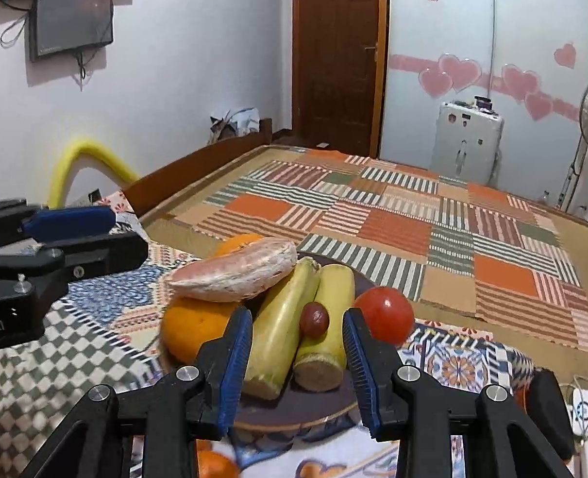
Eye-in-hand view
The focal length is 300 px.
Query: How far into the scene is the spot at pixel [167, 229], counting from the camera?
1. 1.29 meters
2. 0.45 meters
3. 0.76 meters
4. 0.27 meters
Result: 3. 0.76 meters
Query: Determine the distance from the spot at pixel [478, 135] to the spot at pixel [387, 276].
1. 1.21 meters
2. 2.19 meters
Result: 1. 1.21 meters
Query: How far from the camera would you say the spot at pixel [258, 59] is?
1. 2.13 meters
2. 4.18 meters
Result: 1. 2.13 meters
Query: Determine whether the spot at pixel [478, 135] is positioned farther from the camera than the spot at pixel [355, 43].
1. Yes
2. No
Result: 2. No
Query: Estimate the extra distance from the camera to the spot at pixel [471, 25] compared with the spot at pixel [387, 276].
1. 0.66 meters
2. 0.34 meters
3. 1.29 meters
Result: 1. 0.66 meters
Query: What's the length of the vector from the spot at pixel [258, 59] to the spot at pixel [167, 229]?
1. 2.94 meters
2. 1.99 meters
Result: 2. 1.99 meters
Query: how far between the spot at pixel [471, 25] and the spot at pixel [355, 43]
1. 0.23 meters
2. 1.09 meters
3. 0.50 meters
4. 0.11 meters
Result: 2. 1.09 meters
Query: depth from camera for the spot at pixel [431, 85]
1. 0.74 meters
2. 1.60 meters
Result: 2. 1.60 meters
